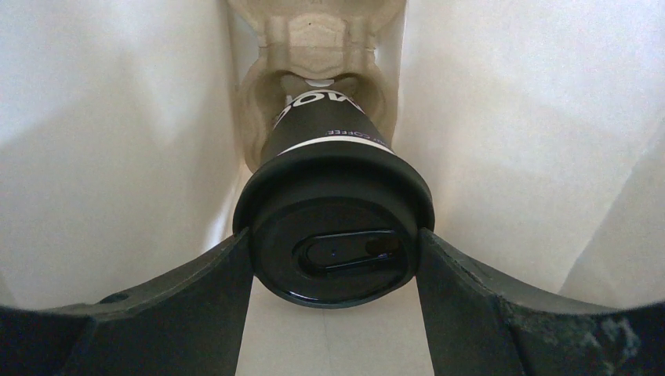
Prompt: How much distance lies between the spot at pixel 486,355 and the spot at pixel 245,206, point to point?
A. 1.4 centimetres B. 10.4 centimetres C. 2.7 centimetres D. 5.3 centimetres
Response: B

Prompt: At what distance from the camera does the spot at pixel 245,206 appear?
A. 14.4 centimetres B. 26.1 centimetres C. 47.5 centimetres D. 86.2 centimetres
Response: A

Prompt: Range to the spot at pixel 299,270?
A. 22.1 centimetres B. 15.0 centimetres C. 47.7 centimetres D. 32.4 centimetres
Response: B

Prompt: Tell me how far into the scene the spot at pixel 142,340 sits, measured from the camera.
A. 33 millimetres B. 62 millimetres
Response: B

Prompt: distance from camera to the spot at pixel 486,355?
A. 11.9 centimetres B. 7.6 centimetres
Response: B

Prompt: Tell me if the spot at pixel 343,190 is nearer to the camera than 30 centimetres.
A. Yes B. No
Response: A

